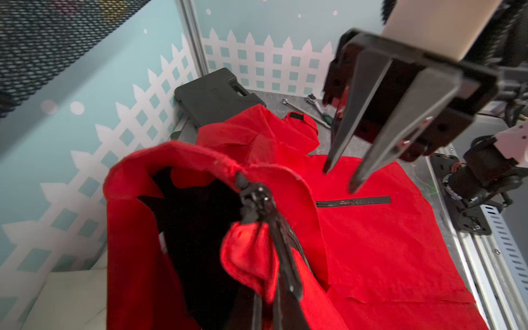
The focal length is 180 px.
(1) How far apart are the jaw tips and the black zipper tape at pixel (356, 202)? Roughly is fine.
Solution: 0.38 m
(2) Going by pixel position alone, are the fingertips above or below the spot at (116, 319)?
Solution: above
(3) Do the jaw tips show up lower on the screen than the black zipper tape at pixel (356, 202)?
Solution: yes
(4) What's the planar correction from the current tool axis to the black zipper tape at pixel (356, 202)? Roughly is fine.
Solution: right 0.20 m / down 0.18 m
